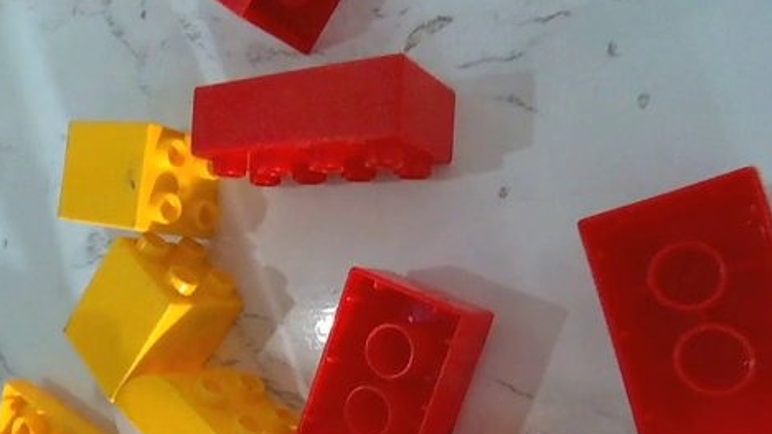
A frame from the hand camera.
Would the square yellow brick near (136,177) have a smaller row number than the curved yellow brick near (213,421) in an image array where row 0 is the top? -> yes
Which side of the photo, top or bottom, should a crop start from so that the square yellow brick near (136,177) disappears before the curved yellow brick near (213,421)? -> top
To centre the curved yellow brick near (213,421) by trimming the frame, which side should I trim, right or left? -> right
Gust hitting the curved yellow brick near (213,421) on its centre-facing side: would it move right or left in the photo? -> left
